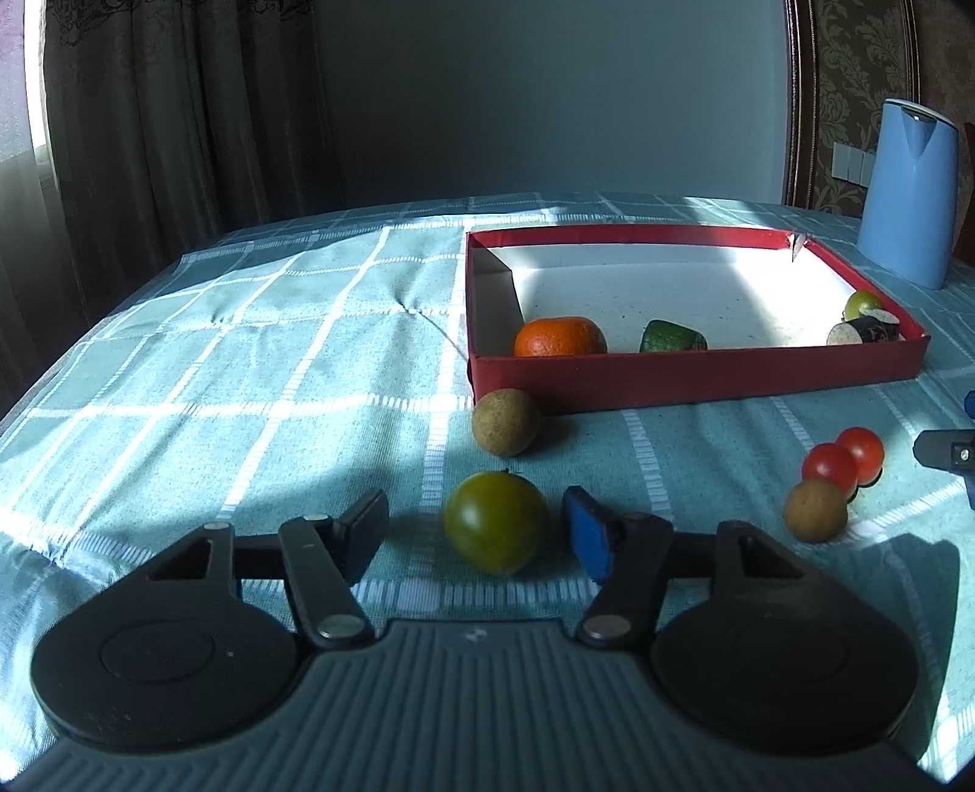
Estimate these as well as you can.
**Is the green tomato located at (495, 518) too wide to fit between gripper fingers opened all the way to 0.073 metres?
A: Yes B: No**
B

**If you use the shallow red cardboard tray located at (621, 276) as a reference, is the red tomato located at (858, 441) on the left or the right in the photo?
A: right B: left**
A

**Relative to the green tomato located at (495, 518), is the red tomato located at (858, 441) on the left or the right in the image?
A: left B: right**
B

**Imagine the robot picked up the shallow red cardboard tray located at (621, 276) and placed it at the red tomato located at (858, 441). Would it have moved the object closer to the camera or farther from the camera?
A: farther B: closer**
B

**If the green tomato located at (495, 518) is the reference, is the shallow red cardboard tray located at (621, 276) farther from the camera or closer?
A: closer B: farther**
B

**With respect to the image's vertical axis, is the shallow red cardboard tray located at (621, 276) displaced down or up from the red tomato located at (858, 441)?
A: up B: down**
A

